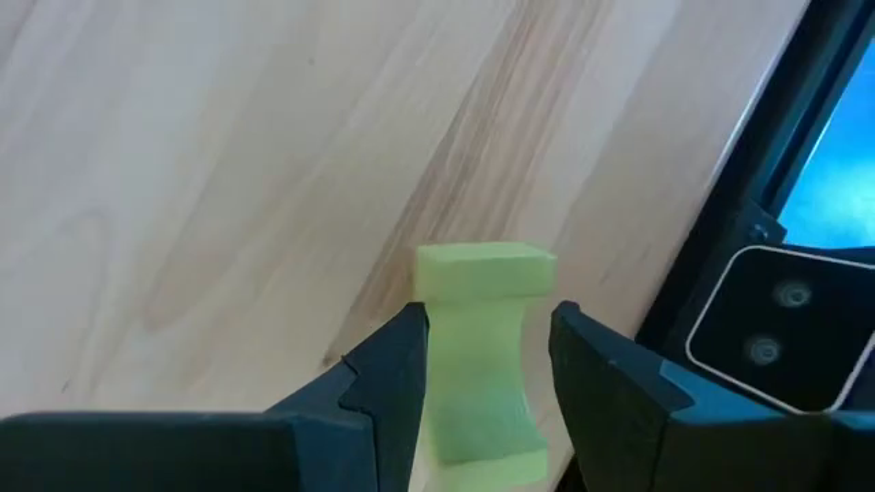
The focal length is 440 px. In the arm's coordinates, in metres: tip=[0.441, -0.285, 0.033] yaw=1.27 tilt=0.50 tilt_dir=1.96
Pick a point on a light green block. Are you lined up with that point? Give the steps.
Light green block: pixel (479, 354)
Going straight down, the gripper lands at: (475, 325)
Error right in the image ≈ 0.001 m
Error up in the image ≈ -0.008 m
Image right, in the arm's axes = (cos(yaw), sin(yaw)) = (cos(1.27), sin(1.27)) = (0.296, 0.955)
Image up, in the arm's axes = (-sin(yaw), cos(yaw)) = (-0.955, 0.296)
Move = error right × image right + error up × image up = 0.001 × (0.296, 0.955) + (-0.008) × (-0.955, 0.296) = (0.008, -0.001) m
Target = tip + move = (0.441, -0.285) + (0.008, -0.001) = (0.449, -0.286) m
Length of the move = √(0.008² + (-0.001)²) = 0.008 m
Lined up (within 0.02 m)? 0.008 < 0.02, so yes
